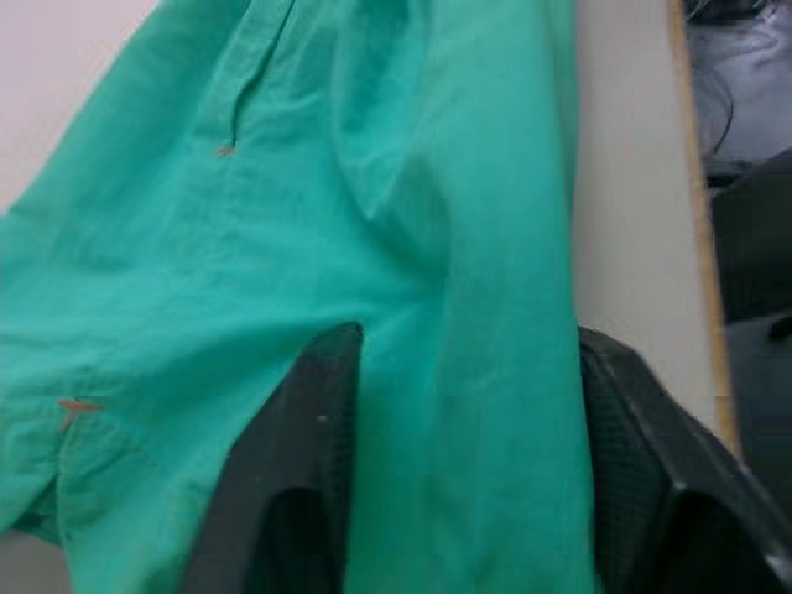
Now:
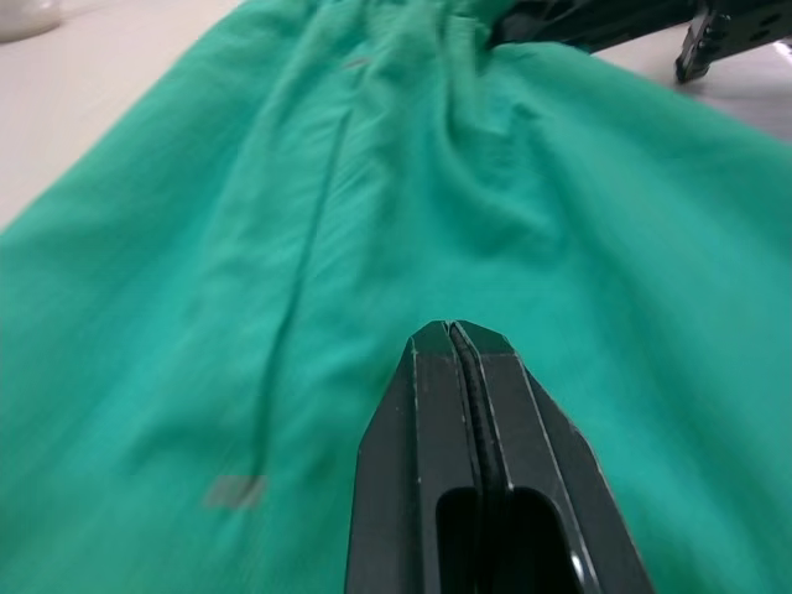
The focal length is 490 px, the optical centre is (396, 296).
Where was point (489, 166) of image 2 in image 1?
out of view
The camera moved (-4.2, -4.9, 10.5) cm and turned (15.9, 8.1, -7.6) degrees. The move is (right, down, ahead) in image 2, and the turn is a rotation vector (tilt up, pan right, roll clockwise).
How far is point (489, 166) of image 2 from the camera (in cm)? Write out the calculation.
Same point in image 1: out of view, so can't triangulate
Depth ~ 12.9 cm
